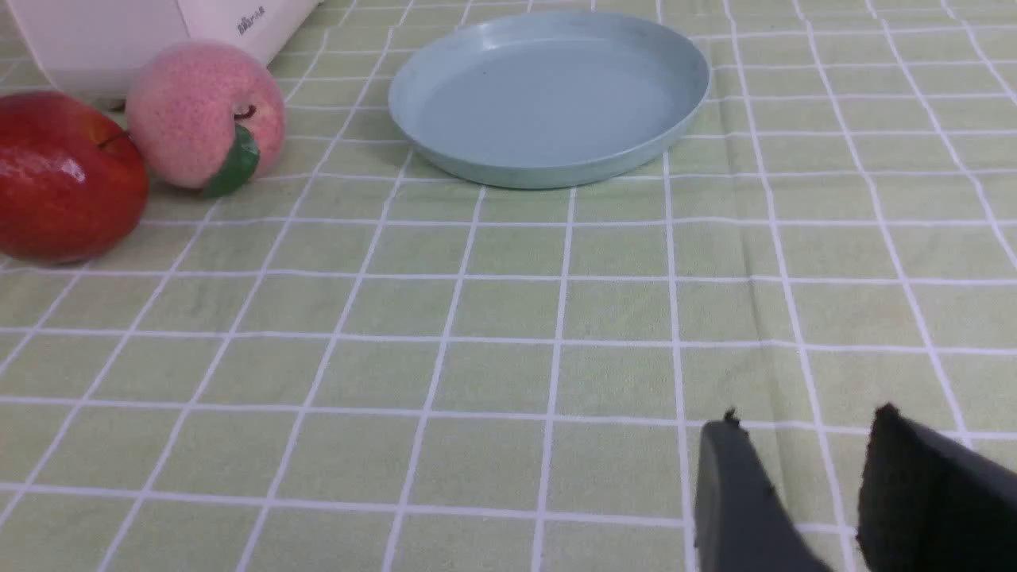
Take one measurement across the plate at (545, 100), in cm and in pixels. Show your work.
Real size ≈ 18.2 cm
Opposite edges: (388, 100), (703, 100)
Apparent size = 703 - 388 = 315 px
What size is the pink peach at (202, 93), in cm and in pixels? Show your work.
Real size ≈ 6.6 cm
Opposite edges: (192, 40), (217, 171)
Apparent size = sqrt((217 - 192)^2 + (171 - 40)^2) = 133 px
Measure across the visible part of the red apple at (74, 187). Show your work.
Real size ≈ 7.8 cm
Opposite edges: (74, 98), (74, 261)
Apparent size = 261 - 98 = 163 px
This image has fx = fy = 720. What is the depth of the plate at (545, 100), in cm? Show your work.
Distance = focal length * real size / apparent size = 720 * 18.2 / 315 = 41.6 cm
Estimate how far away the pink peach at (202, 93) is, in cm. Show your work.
Distance = focal length * real size / apparent size = 720 * 6.6 / 133 = 35.7 cm
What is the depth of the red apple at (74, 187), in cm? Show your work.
Distance = focal length * real size / apparent size = 720 * 7.8 / 163 = 34.5 cm
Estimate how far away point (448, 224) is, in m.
0.36
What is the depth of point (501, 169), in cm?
36.9
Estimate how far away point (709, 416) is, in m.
0.26
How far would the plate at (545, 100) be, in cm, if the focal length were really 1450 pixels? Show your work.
Distance = focal length * real size / apparent size = 1450 * 18.2 / 315 = 83.8 cm
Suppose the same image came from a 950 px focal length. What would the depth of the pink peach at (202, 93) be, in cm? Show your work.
Distance = focal length * real size / apparent size = 950 * 6.6 / 133 = 47.1 cm
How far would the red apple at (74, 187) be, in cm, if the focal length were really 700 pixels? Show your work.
Distance = focal length * real size / apparent size = 700 * 7.8 / 163 = 33.5 cm
